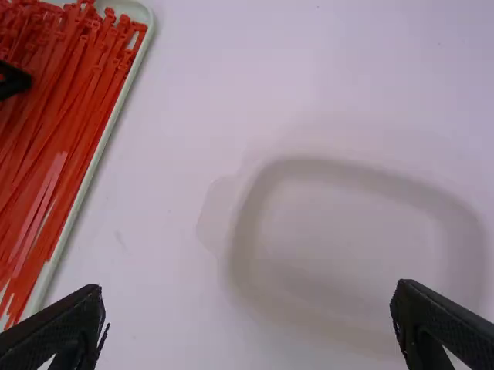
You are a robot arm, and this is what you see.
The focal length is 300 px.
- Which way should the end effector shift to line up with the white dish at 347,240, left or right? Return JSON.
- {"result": "right"}
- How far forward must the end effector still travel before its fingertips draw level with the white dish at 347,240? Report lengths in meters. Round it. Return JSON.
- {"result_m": 0.14}
